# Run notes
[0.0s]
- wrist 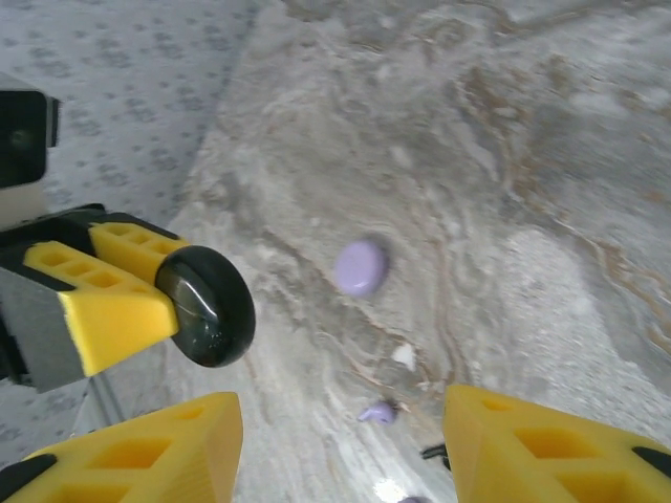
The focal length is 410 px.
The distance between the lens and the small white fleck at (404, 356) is 31.5 cm.
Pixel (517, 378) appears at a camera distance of 25.6 cm.
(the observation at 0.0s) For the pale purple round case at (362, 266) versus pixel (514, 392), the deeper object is the pale purple round case at (362, 266).
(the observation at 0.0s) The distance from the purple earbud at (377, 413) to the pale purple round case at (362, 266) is 11.6 cm.
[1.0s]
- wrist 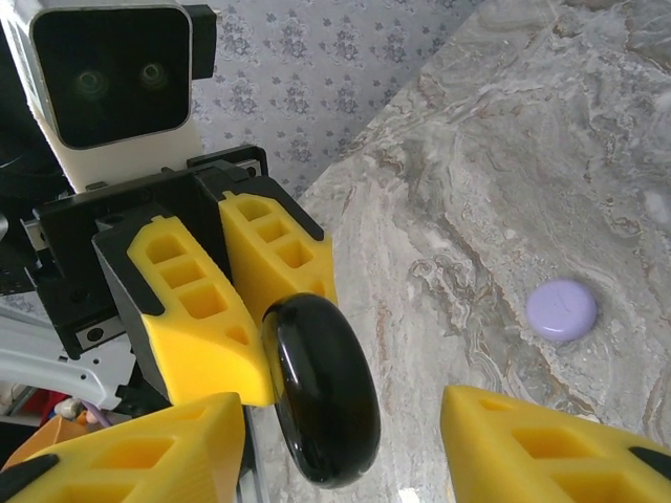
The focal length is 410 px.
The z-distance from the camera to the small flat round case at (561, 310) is 30.7 cm.
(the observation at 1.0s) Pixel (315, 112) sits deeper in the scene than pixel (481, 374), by 34.8 cm.
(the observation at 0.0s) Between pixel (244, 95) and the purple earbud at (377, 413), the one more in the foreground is the purple earbud at (377, 413).
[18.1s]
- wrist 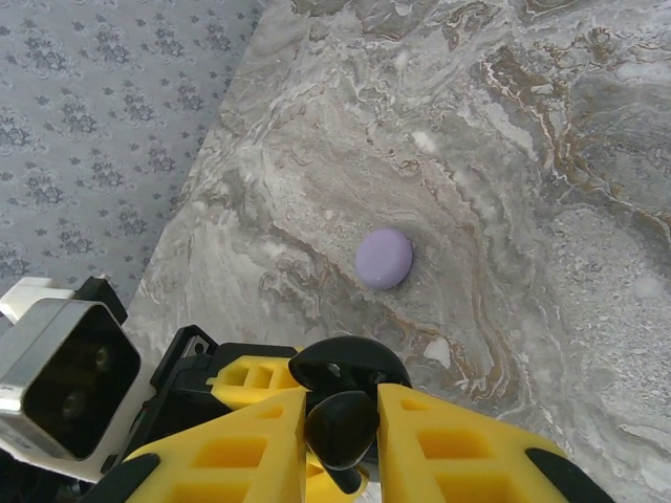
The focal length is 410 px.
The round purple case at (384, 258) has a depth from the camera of 31.8 cm.
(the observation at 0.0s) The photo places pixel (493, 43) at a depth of 34.2 cm.
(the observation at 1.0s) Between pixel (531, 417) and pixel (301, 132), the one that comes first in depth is pixel (531, 417).
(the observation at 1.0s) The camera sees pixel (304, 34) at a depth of 62.1 cm.
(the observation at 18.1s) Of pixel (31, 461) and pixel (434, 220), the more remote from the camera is pixel (434, 220).
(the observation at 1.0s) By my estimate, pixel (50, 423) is 78.5 cm from the camera.
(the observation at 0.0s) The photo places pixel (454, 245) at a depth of 31.4 cm.
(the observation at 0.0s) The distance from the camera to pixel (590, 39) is 28.6 cm.
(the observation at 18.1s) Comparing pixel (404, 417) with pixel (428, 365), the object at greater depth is pixel (428, 365).
